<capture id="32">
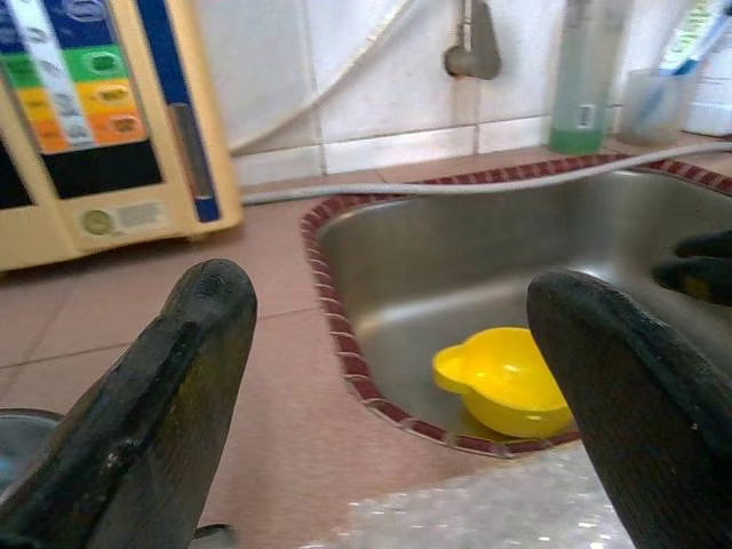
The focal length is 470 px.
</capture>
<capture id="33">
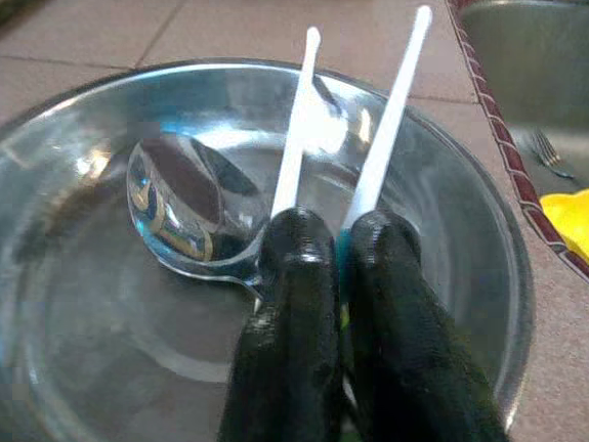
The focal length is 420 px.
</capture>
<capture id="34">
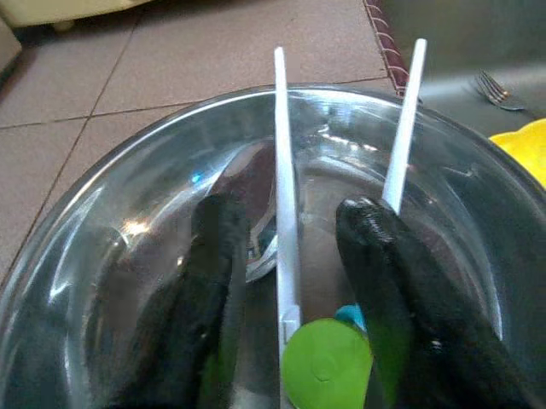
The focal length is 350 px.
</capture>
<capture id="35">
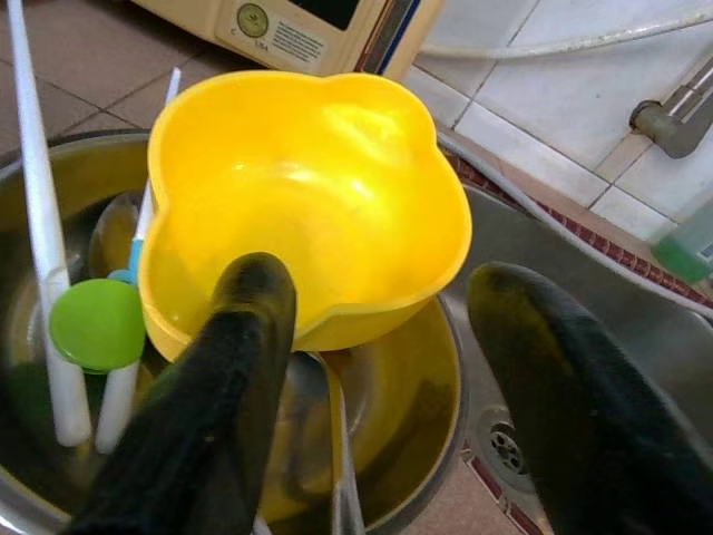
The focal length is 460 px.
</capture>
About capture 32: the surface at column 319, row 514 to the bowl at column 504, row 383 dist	26.3 cm.
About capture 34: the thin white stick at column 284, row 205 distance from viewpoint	13.0 cm.
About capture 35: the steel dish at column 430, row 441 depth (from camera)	14.1 cm.
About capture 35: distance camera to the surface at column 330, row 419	14.9 cm.
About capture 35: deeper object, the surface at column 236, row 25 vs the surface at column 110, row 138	The surface at column 236, row 25.
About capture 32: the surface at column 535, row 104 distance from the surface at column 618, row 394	56.0 cm.
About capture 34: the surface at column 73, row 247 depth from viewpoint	13.9 cm.
